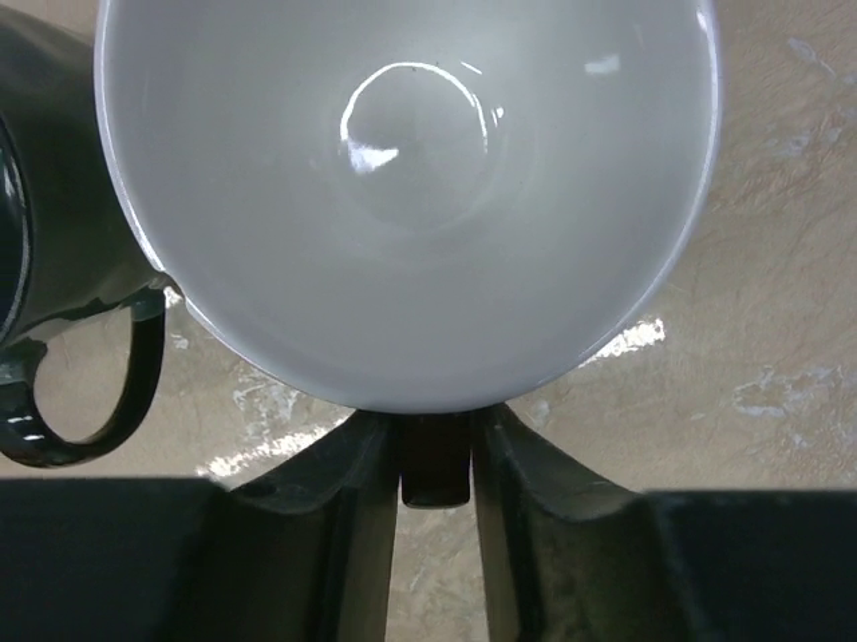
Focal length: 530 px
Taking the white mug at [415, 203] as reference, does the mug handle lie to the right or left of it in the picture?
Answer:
left
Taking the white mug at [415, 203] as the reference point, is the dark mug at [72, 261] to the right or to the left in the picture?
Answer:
left
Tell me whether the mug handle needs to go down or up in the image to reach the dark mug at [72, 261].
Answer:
up
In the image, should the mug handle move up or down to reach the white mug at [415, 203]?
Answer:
up
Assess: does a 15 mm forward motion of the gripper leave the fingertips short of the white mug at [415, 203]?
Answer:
yes
